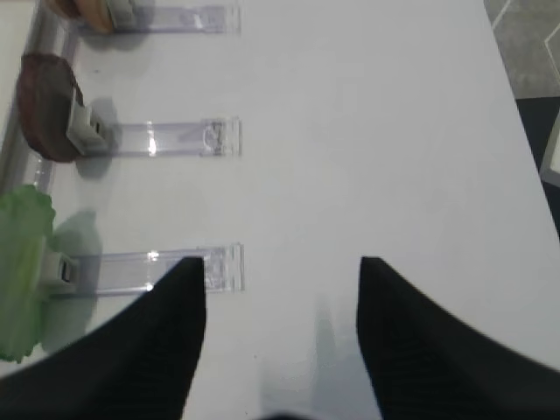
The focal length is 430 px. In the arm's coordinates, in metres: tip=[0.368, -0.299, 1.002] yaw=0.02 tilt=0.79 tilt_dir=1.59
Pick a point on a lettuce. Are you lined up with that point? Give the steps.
Lettuce: at (19, 263)
Where the gripper would land if lowered vertically: (278, 347)
Gap right in the picture ≈ -0.171 m
Gap up in the picture ≈ 0.046 m
Picture right, in the arm's axes = (cos(yaw), sin(yaw)) = (cos(0.02), sin(0.02)) = (1.000, 0.020)
Picture up, in the arm's axes = (-sin(yaw), cos(yaw)) = (-0.020, 1.000)
Move = gap right · picture right + gap up · picture up = -0.171 · (1.000, 0.020) + 0.046 · (-0.020, 1.000) = (-0.172, 0.043) m
New position = tip + move = (0.368, -0.299) + (-0.172, 0.043) = (0.196, -0.256) m
Length of the move = √((-0.172)² + 0.043²) = 0.177 m
Lined up (within 0.02 m)? 0.177 ≥ 0.02, so no
